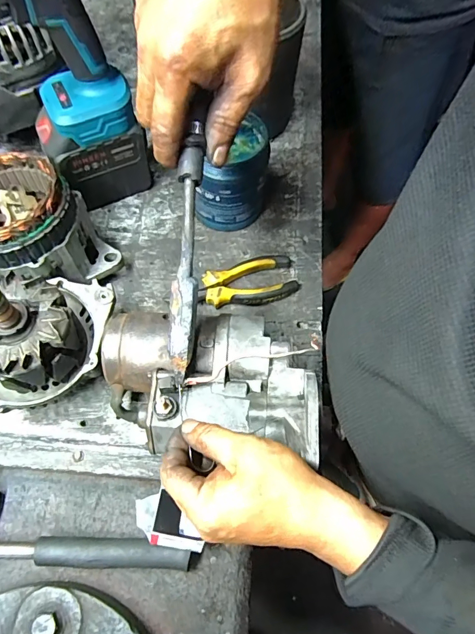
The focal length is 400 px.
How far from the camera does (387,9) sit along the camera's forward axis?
886mm

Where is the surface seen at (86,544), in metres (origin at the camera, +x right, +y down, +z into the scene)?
(-0.151, 0.228, 0.355)

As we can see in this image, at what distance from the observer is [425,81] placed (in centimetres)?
93.7

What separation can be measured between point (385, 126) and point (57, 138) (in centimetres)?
83.1

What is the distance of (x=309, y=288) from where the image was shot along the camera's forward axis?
0.512 meters

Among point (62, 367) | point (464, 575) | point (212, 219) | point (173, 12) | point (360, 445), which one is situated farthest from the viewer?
point (212, 219)

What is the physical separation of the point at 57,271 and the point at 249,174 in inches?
9.37

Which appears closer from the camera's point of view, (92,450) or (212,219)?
(92,450)

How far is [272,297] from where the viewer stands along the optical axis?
48.7 centimetres

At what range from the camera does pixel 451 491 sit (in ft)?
0.853

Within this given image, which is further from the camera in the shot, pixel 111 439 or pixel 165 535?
pixel 111 439

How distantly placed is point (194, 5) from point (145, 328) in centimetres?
23.1

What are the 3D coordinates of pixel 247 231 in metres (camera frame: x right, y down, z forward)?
(0.008, -0.100, 0.546)

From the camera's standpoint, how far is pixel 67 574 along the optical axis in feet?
1.173

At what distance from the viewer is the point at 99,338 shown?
0.400 meters

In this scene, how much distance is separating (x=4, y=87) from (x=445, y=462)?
0.581 meters

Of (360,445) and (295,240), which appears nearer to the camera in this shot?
(360,445)

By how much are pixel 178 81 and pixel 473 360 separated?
0.246m

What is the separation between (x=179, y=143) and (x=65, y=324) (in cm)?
18.3

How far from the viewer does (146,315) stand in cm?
39.2

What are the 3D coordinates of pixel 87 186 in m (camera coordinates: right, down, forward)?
(-0.190, -0.153, 0.522)

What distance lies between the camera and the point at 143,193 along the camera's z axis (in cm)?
56.7

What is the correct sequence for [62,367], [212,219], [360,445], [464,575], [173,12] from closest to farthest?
[464,575], [173,12], [360,445], [62,367], [212,219]
